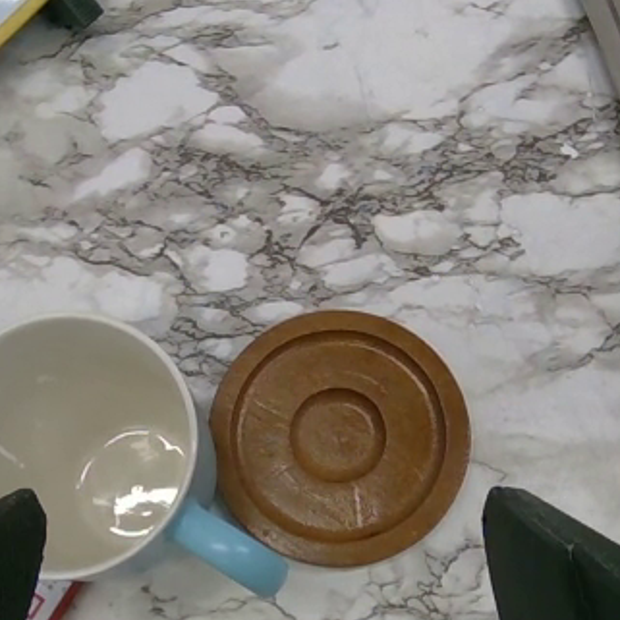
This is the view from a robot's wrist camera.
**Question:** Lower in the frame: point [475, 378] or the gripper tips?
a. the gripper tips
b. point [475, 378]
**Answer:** a

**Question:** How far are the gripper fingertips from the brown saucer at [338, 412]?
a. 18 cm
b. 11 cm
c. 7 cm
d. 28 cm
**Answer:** a

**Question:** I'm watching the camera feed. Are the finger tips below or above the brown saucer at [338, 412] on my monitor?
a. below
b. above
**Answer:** a

